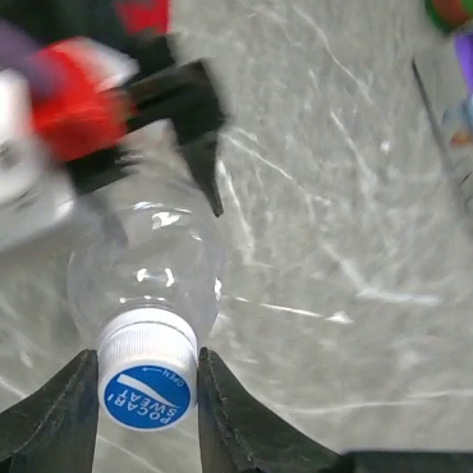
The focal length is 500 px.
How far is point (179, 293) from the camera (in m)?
0.165
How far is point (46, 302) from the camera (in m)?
0.409
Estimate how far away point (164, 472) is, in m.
0.443
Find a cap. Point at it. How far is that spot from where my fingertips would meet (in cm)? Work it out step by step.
Where the fingertips would meet: at (147, 362), depth ≈ 14.9 cm
Cap: at (148, 347), depth ≈ 13.5 cm
Forward = object depth - fingertip depth = 13.5 - 14.9 = -1.4 cm
Right of the fingertips ≈ 0.1 cm
Down from the fingertips ≈ -0.6 cm
Distance = sqrt(forward^2 + right^2 + down^2) = sqrt((-1.4)^2 + 0.1^2 + (-0.6)^2) = 1.5 cm
